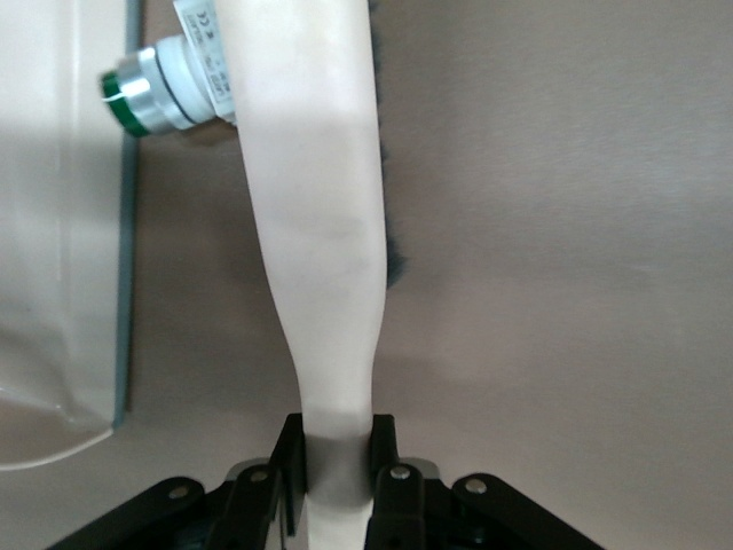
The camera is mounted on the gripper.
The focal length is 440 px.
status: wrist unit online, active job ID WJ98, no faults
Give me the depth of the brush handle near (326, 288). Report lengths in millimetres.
131 mm
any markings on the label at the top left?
Yes, it has small dark printed text and symbols on a white background.
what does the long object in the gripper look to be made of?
It looks like smooth white plastic.
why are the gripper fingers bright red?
They aren't, they're black.
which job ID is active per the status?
WJ98
